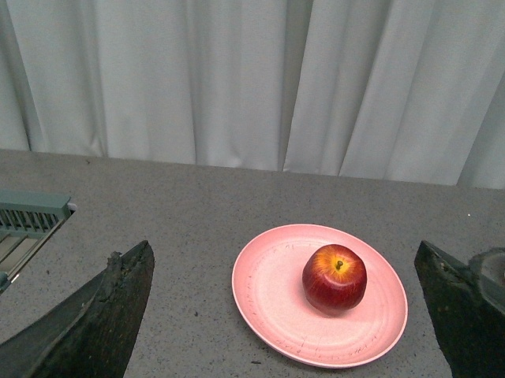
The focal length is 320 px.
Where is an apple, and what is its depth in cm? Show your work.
Position in the image: (334, 277)
Edge pixels: (316, 308), (353, 252)
Span in the image = √((353 - 316)² + (308 - 252)²) = 67 px
Real span ≈ 8.3 cm
Distance from the camera = focal length × real span / span in the image = 320 × 8.3 / 67 = 39.6 cm
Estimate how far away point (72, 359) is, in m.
0.06
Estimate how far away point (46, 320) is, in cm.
6.5
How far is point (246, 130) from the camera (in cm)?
67.9
